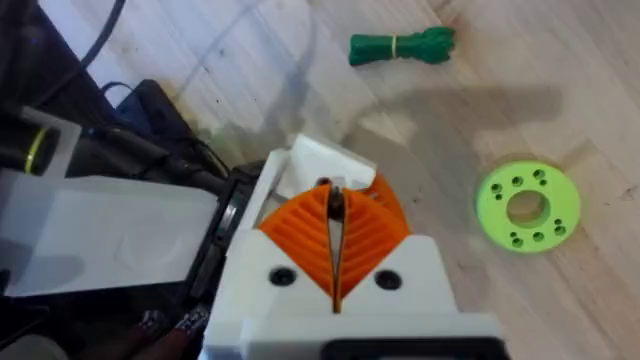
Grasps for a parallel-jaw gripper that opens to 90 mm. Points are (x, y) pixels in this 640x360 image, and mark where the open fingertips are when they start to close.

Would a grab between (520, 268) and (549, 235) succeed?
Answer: No

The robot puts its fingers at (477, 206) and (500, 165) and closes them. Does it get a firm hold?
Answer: No

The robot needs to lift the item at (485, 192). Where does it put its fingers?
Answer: [[527, 202], [575, 168]]

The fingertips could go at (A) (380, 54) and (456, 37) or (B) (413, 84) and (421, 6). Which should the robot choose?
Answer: B

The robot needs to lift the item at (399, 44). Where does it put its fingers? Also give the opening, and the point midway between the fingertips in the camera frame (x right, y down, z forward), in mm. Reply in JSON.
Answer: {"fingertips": [[399, 71], [401, 24]], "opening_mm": 43, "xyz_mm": [73, -123, 353]}

